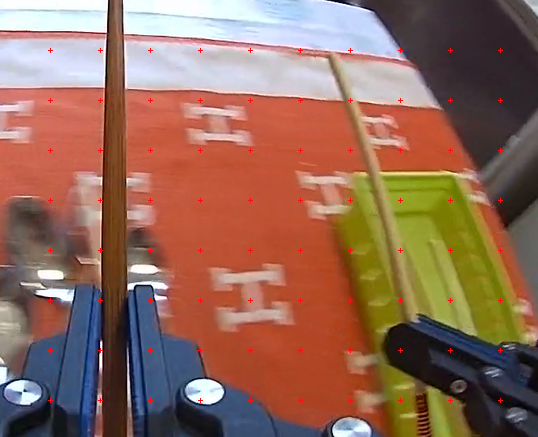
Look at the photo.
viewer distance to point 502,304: 37.8 centimetres.
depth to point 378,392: 33.6 centimetres.
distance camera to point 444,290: 41.5 centimetres.
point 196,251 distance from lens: 34.0 centimetres.
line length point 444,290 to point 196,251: 22.9 centimetres.
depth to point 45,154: 33.3 centimetres.
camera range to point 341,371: 33.5 centimetres.
